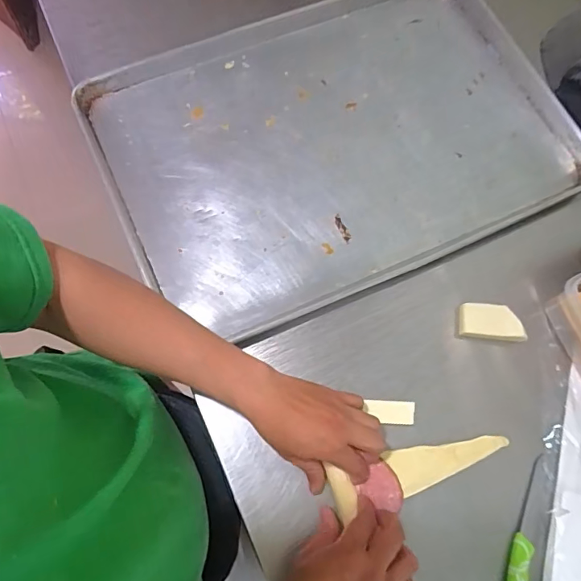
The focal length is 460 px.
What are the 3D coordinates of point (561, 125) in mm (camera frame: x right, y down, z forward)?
(381, -233, 689)

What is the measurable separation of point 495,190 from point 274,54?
0.370m

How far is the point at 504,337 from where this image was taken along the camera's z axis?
56.3 cm

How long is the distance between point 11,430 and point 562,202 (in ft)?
2.194

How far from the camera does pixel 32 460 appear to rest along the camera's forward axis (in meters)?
0.238

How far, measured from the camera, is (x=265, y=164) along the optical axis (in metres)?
0.623

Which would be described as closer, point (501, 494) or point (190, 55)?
point (501, 494)

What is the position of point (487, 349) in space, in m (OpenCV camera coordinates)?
(0.233, 0.071, 0.565)

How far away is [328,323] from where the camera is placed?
0.560m

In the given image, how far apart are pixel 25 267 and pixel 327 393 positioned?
29.9cm

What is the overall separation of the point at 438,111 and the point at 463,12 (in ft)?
0.663

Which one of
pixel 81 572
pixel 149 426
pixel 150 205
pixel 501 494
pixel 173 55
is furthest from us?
pixel 173 55

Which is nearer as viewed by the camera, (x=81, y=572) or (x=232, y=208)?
(x=81, y=572)

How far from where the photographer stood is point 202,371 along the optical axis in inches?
16.44

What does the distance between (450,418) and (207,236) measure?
0.363m

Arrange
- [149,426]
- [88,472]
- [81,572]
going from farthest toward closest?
[149,426], [88,472], [81,572]

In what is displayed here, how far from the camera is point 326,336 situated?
0.555m

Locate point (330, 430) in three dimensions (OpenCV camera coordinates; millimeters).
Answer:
(37, 133, 436)

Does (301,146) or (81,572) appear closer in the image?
(81,572)

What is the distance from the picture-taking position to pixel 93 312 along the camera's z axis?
377 millimetres

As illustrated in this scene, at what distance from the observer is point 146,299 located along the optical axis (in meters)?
0.407

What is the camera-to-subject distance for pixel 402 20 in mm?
734

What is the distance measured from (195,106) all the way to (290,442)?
1.529 feet
